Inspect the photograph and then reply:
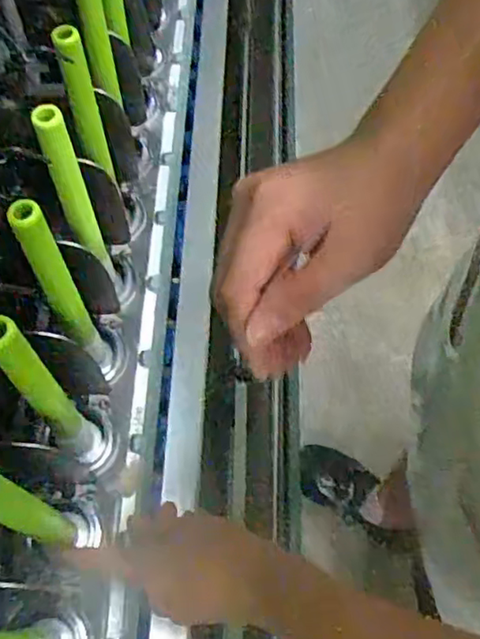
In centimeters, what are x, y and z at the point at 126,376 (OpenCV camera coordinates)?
(-9.2, 4.6, 50.4)

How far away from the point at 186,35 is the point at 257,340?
0.59 meters

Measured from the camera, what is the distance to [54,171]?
0.41 metres

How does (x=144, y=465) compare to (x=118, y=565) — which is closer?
(x=118, y=565)

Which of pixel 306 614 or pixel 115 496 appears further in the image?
pixel 115 496

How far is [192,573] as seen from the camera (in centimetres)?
39.8

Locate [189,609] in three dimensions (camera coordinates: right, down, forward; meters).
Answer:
(-0.032, 0.182, 0.401)

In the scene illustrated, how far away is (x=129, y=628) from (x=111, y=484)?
9.8 centimetres

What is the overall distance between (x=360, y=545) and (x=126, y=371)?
225mm

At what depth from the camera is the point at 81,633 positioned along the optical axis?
17.11 inches

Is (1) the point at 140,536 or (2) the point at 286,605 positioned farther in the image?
(1) the point at 140,536

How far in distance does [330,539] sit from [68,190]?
0.28m

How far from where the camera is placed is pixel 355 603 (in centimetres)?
35.3

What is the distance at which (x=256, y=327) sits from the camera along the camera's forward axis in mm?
254

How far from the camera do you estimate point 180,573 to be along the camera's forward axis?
0.40 metres

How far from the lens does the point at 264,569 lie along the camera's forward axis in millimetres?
388

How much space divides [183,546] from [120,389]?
14.0 centimetres

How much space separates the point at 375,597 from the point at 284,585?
0.05 metres

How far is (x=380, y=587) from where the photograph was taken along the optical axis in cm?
35.6

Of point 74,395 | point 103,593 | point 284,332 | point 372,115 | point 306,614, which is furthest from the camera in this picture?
point 74,395

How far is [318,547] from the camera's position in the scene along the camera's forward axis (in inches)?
14.85

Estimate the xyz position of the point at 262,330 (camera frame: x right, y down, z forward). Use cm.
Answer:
(0.9, 0.4, 25.4)

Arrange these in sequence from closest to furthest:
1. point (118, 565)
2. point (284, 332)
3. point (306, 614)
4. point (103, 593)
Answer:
point (284, 332) → point (306, 614) → point (118, 565) → point (103, 593)
